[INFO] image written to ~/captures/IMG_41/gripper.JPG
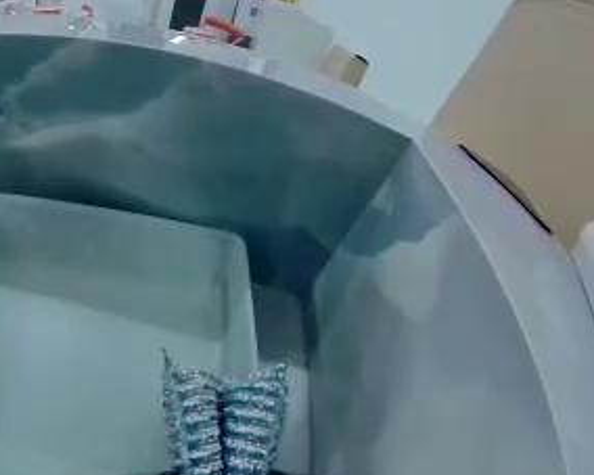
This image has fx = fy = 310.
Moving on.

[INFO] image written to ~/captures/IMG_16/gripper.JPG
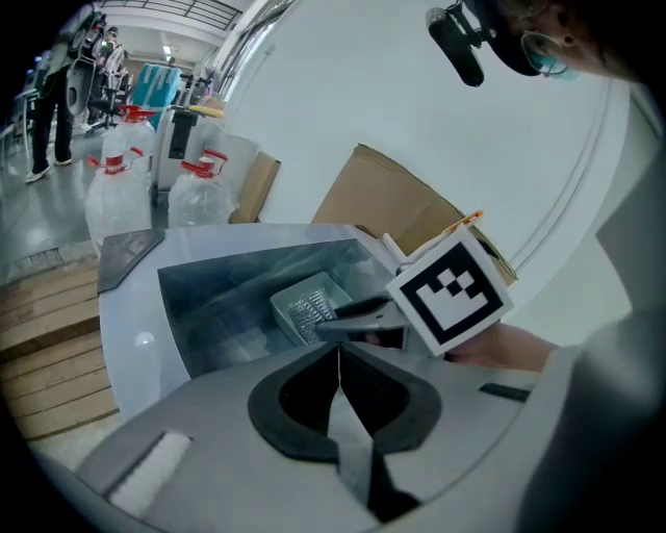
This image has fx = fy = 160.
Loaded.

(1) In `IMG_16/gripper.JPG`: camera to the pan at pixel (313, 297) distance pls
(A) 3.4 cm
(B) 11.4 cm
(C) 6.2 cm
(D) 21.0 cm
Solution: D
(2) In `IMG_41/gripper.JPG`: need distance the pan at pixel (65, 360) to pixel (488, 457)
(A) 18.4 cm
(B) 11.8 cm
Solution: A
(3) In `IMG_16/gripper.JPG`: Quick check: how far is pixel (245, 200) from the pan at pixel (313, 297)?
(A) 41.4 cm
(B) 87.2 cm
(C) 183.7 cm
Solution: B
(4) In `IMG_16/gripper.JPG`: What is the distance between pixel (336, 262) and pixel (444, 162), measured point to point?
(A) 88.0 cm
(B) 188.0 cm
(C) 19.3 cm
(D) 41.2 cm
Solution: D
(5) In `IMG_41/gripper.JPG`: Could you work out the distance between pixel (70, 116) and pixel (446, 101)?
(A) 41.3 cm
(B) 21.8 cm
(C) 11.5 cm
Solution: A
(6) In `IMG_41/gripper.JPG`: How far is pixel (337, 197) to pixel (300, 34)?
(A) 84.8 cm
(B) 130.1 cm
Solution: A
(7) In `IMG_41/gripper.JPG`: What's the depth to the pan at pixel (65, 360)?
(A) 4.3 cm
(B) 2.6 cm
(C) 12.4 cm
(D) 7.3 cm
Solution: C
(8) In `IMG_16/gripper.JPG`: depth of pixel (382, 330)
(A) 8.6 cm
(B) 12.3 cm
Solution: B
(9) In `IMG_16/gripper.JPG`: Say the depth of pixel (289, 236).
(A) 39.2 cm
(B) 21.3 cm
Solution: B
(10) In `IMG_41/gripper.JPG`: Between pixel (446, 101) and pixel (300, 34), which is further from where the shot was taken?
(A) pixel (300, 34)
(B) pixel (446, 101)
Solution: A
